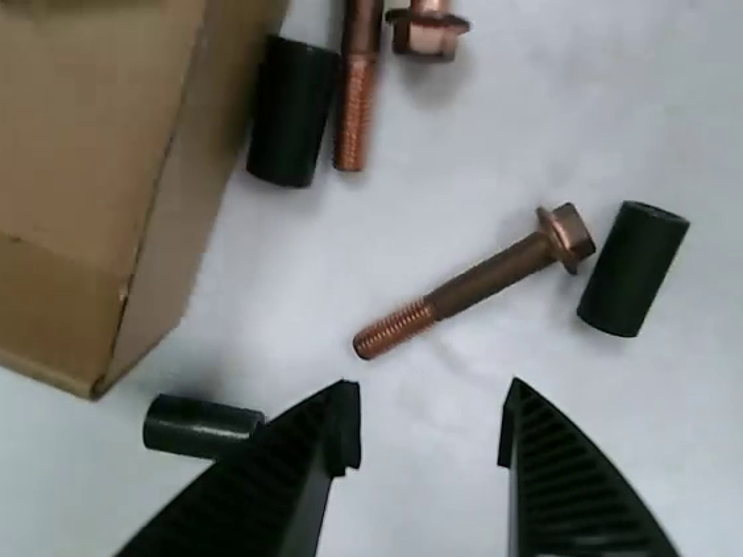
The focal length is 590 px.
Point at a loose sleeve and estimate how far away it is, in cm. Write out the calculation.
Pixel: (631, 267)
Opposite edges: (603, 332), (658, 208)
Apparent size = sqrt((658 - 603)^2 + (332 - 208)^2) = 136 px
Real size ≈ 3.7 cm
Depth = focal length * real size / apparent size = 590 * 3.7 / 136 = 16.1 cm
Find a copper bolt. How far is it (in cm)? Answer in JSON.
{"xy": [477, 279], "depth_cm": 17.7}
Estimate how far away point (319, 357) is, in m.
0.204
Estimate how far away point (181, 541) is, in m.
0.087
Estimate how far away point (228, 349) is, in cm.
20.6
